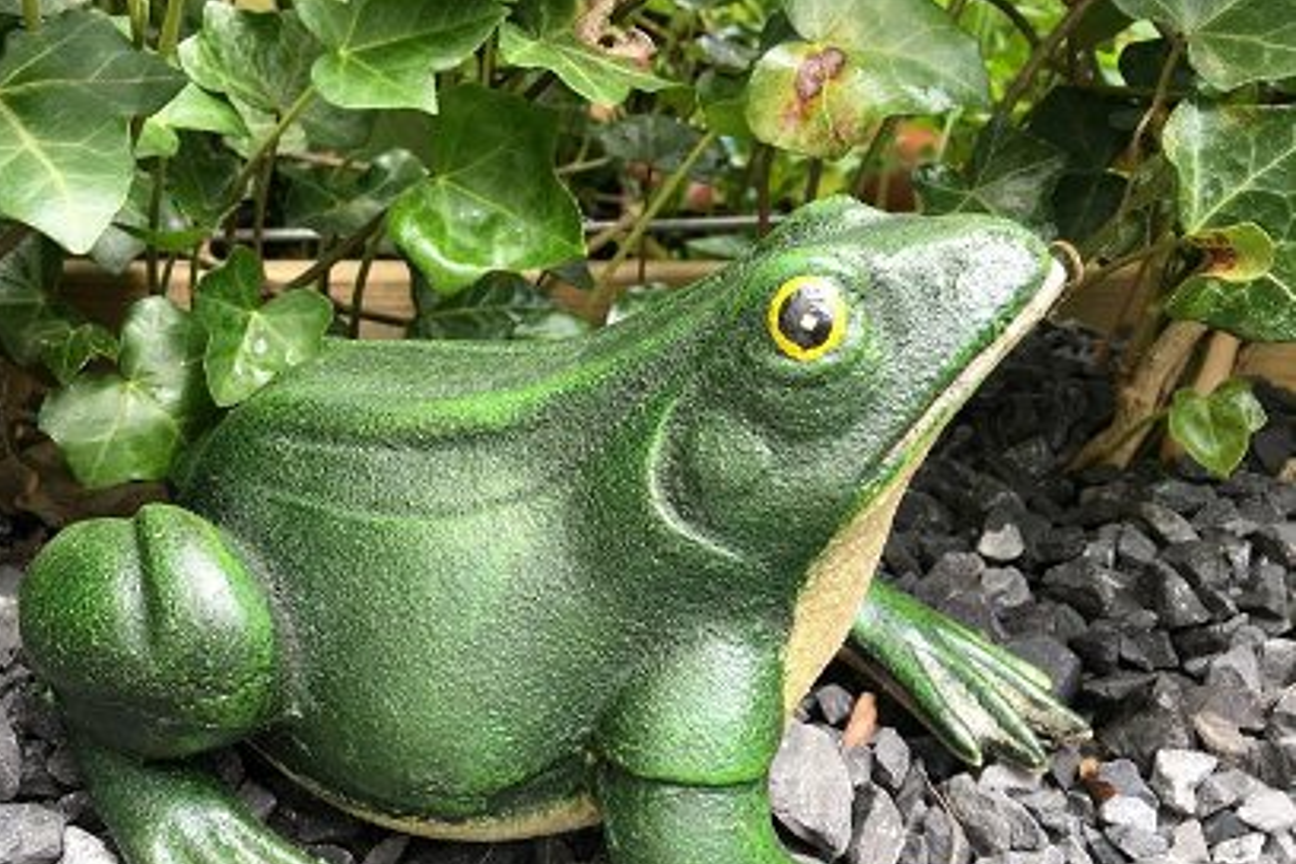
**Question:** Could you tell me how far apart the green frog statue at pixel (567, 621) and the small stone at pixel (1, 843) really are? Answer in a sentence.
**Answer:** A string stretched from the green frog statue at pixel (567, 621) to the small stone at pixel (1, 843) would measure 146 mm.

